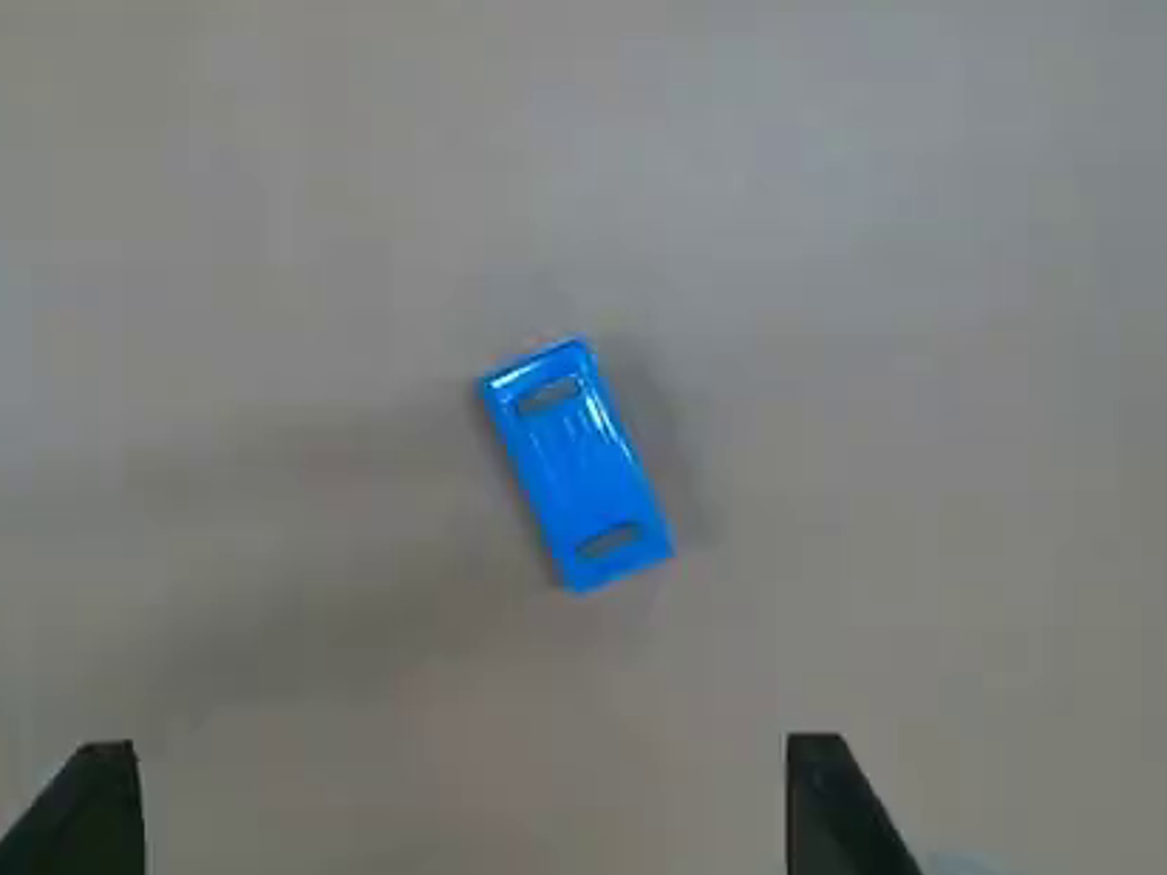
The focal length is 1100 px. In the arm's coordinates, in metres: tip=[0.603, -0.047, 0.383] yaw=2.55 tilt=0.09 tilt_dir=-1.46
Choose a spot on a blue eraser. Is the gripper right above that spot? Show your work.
Blue eraser: at (582, 479)
Going straight down, the gripper lands at: (559, 443)
Gap right in the picture ≈ 0.010 m
Gap up in the picture ≈ -0.016 m
Picture right, in the arm's axes = (cos(yaw), sin(yaw)) = (cos(2.55), sin(2.55)) = (-0.830, 0.558)
Picture up, in the arm's axes = (-sin(yaw), cos(yaw)) = (-0.558, -0.830)
Move = gap right × picture right + gap up × picture up = 0.010 × (-0.830, 0.558) + (-0.016) × (-0.558, -0.830) = (0.001, 0.019) m
Target = tip + move = (0.603, -0.047) + (0.001, 0.019) = (0.604, -0.028) m
Length of the move = √(0.001² + 0.019²) = 0.019 m
Lined up (within 0.02 m)? 0.019 < 0.02, so yes
